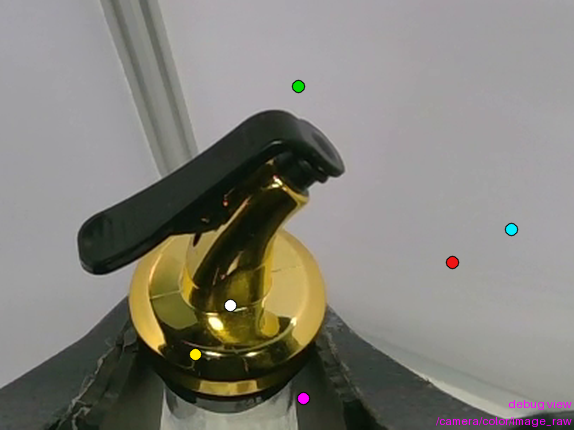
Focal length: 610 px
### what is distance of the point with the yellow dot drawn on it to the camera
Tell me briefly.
About 10.1 cm.

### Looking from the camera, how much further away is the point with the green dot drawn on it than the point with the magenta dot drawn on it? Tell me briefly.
It's 34.5 cm farther away.

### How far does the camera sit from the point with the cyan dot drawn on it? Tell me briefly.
47.4 cm, roughly.

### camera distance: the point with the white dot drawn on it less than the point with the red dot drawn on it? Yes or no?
Yes.

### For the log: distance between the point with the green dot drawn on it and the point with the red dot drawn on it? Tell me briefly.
About 20.3 cm, straight-line.

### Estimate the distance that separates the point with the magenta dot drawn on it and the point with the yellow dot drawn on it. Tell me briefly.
Around 2.8 cm, point to point.

